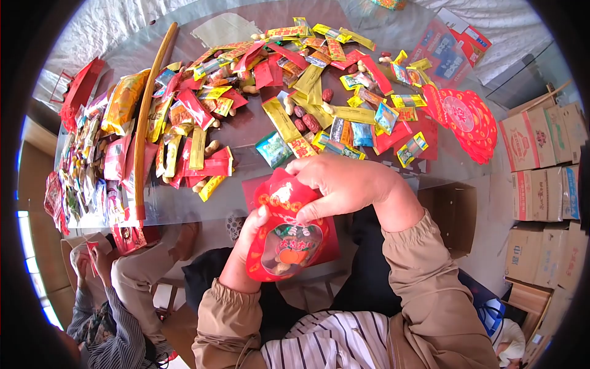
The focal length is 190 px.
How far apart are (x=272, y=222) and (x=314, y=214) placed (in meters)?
0.061

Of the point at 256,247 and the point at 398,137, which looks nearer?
the point at 256,247

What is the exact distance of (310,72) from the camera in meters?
0.340

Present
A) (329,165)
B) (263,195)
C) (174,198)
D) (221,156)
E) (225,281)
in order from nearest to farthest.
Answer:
(329,165) < (263,195) < (225,281) < (221,156) < (174,198)

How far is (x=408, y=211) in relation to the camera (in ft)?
0.743

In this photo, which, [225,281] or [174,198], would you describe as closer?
[225,281]

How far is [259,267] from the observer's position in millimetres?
266

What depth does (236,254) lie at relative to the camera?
0.273 m

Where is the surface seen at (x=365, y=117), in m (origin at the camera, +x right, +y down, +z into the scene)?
(0.117, -0.138, 0.343)

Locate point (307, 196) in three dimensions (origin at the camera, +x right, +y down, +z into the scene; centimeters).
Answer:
(0.1, 1.1, 23.3)

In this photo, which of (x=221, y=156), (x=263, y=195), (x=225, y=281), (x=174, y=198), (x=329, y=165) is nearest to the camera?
(x=329, y=165)

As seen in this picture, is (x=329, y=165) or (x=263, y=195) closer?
(x=329, y=165)

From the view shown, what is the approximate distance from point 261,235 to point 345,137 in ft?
0.748

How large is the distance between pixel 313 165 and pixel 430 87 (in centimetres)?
43.0

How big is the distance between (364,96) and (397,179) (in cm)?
22.1

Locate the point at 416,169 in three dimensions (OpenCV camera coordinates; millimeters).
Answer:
(559, -91, 837)

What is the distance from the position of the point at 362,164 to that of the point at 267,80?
22.2cm

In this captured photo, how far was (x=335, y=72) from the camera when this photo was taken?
363 millimetres

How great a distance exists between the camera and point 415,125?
2.508 ft

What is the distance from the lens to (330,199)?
0.220m

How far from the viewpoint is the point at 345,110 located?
0.341 metres

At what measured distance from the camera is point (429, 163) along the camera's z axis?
2.881 ft

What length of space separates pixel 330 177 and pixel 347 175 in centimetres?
1.9
